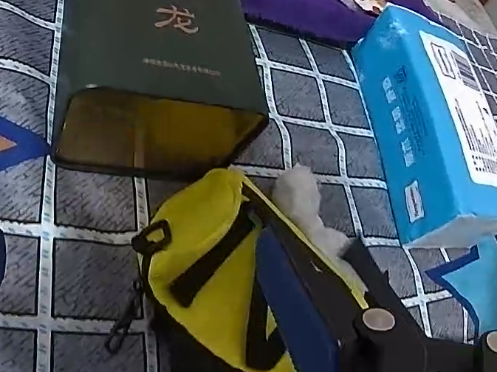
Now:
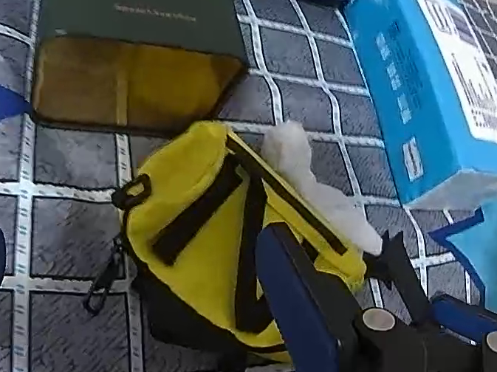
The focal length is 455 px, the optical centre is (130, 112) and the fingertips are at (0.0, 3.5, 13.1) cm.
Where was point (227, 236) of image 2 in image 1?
[241, 278]
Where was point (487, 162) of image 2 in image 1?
[485, 207]
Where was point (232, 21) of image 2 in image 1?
[253, 73]
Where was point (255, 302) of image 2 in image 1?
[265, 341]
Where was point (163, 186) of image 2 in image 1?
[182, 233]
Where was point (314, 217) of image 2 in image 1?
[320, 260]
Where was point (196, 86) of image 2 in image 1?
[214, 136]
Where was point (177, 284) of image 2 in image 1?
[193, 325]
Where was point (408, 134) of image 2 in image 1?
[410, 177]
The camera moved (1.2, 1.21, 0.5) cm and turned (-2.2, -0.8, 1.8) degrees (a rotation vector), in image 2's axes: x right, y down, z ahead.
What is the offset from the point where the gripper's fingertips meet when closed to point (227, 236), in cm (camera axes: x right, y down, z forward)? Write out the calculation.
Match in image 1: (241, 278)
Lens distortion: too large to triangulate
Estimated depth ≈ 17.6 cm
Right of the camera ≈ 3.9 cm
Down from the camera ≈ 5.0 cm
From the fingertips = (right, down, depth) − fingertips = (3.9, 5.0, 17.6) − (0.0, 3.5, 13.1) = (3.9, 1.5, 4.5) cm
Would the fingertips close on that exact spot? no
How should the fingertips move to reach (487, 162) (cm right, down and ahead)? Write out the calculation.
Match in image 1: (485, 207)
Lens distortion: too large to triangulate
Estimated depth ≈ 19.0 cm
Right of the camera ≈ 19.4 cm
Down from the camera ≈ 2.7 cm
From the fingertips = (right, down, depth) − fingertips = (19.4, 2.7, 19.0) − (0.0, 3.5, 13.1) = (19.4, -0.8, 5.9) cm
Would the fingertips close on that exact spot? no
